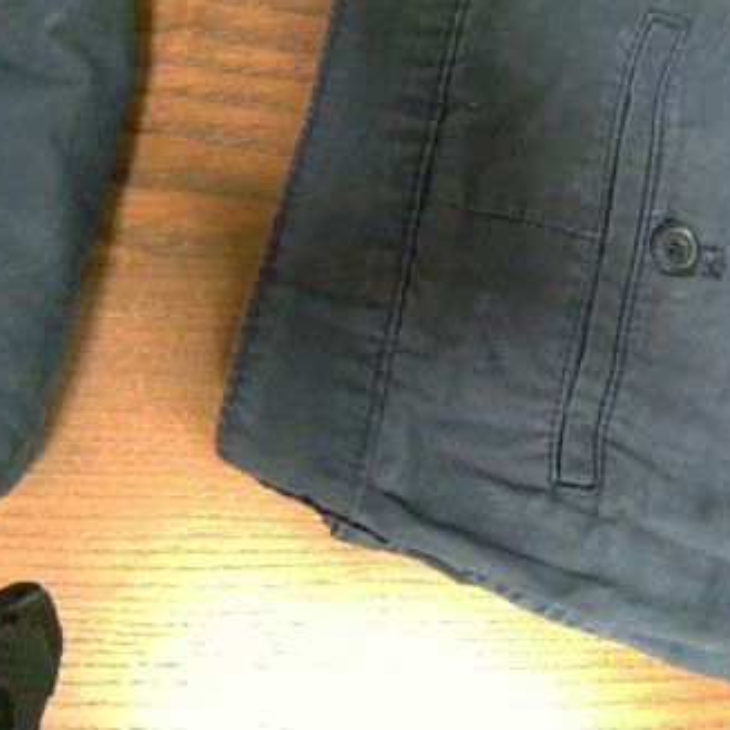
1. If this photo were flipped vertically, would the button @ (673,242) appear on the left or right side of the gripper?
right
2. From the wrist camera's view, on which side of the gripper, right or left, could another object sit without sharing the button @ (673,242)'s side?
left
